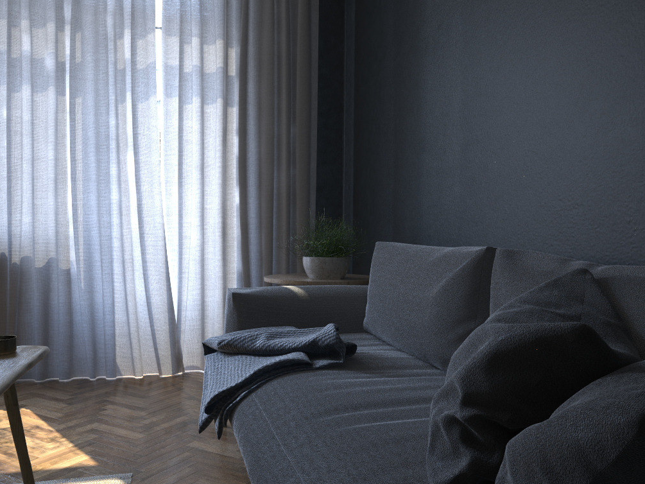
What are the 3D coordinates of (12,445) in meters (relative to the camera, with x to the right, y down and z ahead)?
(-1.19, 0.78, 2.17)

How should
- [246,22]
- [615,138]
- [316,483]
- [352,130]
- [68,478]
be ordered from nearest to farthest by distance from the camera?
[316,483]
[615,138]
[68,478]
[246,22]
[352,130]

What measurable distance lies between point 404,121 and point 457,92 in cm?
54

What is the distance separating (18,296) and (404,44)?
2465mm

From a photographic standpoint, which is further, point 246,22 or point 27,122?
point 246,22

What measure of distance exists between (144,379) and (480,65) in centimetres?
239

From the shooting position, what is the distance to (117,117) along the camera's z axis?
3.21m

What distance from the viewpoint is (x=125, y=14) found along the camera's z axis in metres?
3.29

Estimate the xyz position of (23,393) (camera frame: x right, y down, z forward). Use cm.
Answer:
(-152, 77, 289)

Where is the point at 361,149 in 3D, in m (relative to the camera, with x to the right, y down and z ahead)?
(0.24, -0.57, 3.49)

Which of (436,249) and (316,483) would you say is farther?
(436,249)

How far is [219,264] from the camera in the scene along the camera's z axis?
344 centimetres

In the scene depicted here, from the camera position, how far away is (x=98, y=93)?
3.20m

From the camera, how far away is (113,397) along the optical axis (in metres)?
2.84

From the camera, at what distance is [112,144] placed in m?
3.25

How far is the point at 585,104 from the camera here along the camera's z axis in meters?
1.63

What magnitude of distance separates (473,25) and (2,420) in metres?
2.57

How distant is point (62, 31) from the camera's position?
10.3 feet

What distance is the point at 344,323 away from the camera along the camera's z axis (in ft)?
7.75

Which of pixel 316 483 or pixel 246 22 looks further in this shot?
pixel 246 22

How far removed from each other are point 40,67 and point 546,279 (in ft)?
9.67

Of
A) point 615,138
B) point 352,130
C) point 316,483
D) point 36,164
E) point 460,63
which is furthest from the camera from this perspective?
point 352,130

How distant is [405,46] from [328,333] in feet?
5.65
